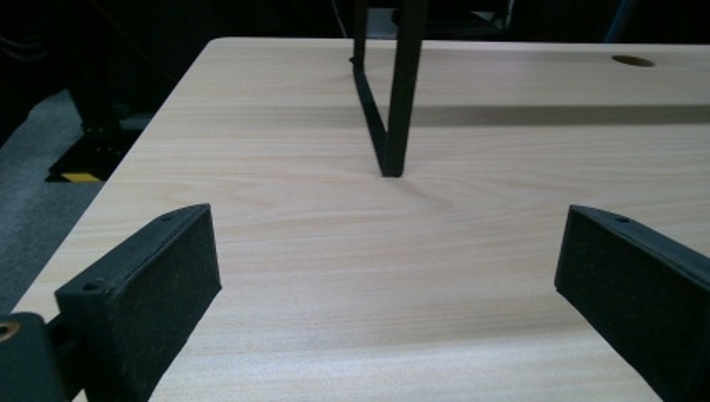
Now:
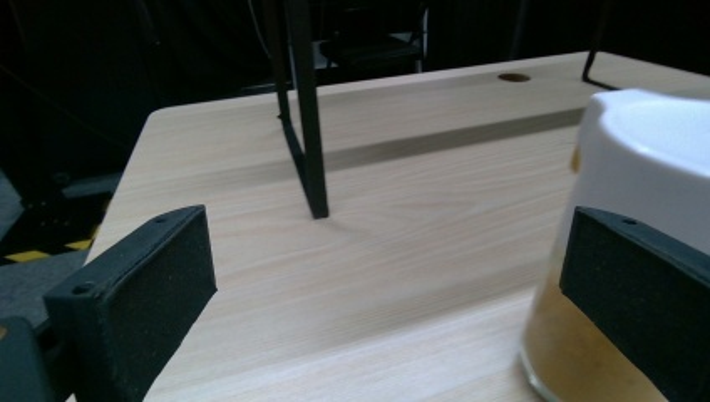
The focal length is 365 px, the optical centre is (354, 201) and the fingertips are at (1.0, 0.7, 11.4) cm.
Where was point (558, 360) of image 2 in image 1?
out of view
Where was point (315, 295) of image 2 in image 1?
[377, 270]
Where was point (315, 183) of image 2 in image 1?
[393, 137]
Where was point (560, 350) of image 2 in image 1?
out of view
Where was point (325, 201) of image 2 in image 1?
[402, 159]
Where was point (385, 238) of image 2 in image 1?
[473, 215]
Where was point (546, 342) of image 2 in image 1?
out of view
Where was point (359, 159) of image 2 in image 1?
[442, 120]
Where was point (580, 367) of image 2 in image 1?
out of view
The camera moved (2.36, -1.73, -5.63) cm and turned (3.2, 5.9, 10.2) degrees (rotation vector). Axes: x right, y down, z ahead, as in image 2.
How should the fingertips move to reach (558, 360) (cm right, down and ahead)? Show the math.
In image 1: out of view, so can't triangulate
Depth ≈ 14.2 cm
Right of the camera = (x − centre x) × depth ÷ focal length = (558 − 354) × 14.2 ÷ 365 = 7.9 cm
Down from the camera = (y − centre y) × depth ÷ focal length = (360 − 201) × 14.2 ÷ 365 = 6.2 cm
From the fingertips = (right, down, depth) − fingertips = (7.9, 6.2, 14.2) − (1.0, 0.7, 11.4) = (6.9, 5.5, 2.8) cm
Between the fingers? no
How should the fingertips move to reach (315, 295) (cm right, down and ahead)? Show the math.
In image 1: (377, 270)
Lens distortion: small
Without the rotation = (377, 270) rotated by (-3.2, -5.9, -10.2) degrees = (353, 289)
Shift in x = 353 − 315 = 38 px
Pixels from centre = 353 − 354 = -1 px
Depth = (focal length × move right − pixels from centre × move ahead) ÷ shift = (365 × 2.36 − (-1) × (-5.63)) ÷ 38 = (861.4 − 5.63) ÷ 38 = 855.77 ÷ 38 = 22.5 cm
Right of the camera = (x − centre x) × depth ÷ focal length = (315 − 354) × 22.5 ÷ 365 = -2.4 cm
Down from the camera = (y − centre y) × depth ÷ focal length = (295 − 201) × 22.5 ÷ 365 = 5.8 cm
From the fingertips = (right, down, depth) − fingertips = (-2.4, 5.8, 22.5) − (1.0, 0.7, 11.4) = (-3.4, 5.1, 11.1) cm
Between the fingers? no
